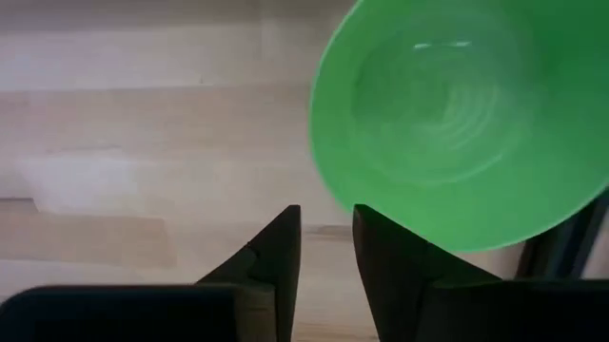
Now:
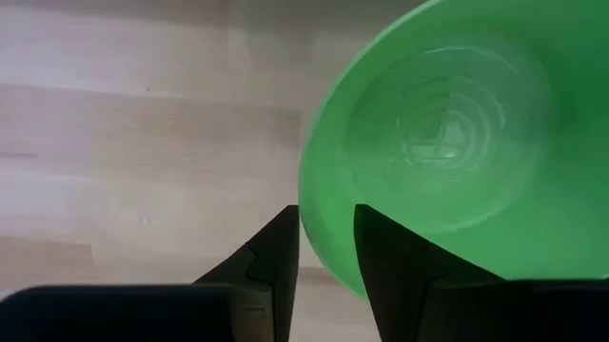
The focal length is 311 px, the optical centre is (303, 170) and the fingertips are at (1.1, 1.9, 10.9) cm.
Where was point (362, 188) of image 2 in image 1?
[372, 153]
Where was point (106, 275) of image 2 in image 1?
[176, 244]
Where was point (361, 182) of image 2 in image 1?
[371, 148]
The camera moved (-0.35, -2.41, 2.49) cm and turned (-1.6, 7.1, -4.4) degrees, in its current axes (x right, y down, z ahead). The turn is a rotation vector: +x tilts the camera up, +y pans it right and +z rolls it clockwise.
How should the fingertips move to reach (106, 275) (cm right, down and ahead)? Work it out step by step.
Match in image 1: (176, 244)
Lens distortion: small
Without the rotation = (176, 244) rotated by (1.6, -7.1, 4.4) degrees = (124, 227)
Disparity in y = 227 − 275 = -48 px
Pixels from centre = 227 − 170 = 57 px
Depth = (focal length × move down − pixels from centre × move ahead) ÷ disparity = (311 × (-2.41) − 57 × 2.49) ÷ (-48) = (-749.51 − 141.93) ÷ (-48) = -891.44 ÷ (-48) = 18.6 cm
Right of the camera ≈ -12.0 cm
Down from the camera ≈ 6.4 cm
Offset = (right, down, depth) − fingertips = (-12.0, 6.4, 18.6) − (1.1, 1.9, 10.9) = (-13.1, 4.5, 7.7) cm
Between the fingers? no
